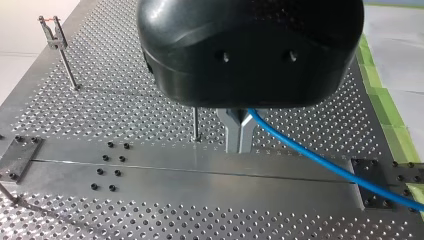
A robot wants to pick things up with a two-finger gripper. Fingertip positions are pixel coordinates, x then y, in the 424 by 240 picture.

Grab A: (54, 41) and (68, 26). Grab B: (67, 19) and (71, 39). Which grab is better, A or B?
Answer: A

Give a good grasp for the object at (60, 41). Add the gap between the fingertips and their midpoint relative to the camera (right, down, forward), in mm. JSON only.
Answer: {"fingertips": [[32, 31], [75, 34]], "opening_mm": 84, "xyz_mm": [-306, -178, 580]}

